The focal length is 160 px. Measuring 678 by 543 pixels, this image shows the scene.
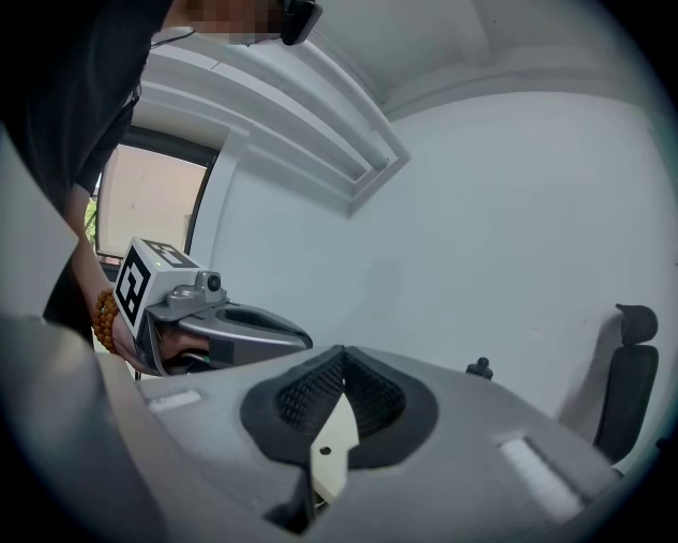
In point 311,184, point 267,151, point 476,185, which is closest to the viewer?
point 476,185

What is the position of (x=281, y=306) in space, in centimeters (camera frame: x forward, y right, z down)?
(108.5, -40.6, 24.9)

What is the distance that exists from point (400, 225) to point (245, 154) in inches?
43.04

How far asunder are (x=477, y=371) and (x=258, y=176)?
1.39m

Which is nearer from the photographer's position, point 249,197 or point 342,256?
point 249,197

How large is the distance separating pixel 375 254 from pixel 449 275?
0.52m

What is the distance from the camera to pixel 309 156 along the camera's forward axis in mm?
1058

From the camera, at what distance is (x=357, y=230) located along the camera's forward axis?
4.293 feet

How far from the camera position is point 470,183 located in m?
0.72

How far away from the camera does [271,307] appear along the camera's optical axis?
1.04 m

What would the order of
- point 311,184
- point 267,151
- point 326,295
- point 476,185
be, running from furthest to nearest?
1. point 326,295
2. point 311,184
3. point 267,151
4. point 476,185

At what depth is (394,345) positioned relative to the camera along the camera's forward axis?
0.96 m

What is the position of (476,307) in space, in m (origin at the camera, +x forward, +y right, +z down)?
(0.672, 0.703, 0.189)

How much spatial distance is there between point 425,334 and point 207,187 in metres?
1.45

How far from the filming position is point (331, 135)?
100.4 centimetres

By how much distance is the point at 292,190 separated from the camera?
1.02 metres

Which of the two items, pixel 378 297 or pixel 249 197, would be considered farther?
pixel 378 297

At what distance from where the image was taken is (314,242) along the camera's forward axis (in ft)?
3.96

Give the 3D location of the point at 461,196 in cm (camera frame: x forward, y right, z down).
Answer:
(76.2, 71.7, -43.9)

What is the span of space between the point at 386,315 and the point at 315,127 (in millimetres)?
1387

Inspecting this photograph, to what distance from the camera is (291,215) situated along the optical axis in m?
1.05

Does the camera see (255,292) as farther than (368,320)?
No

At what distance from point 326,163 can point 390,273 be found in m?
1.00
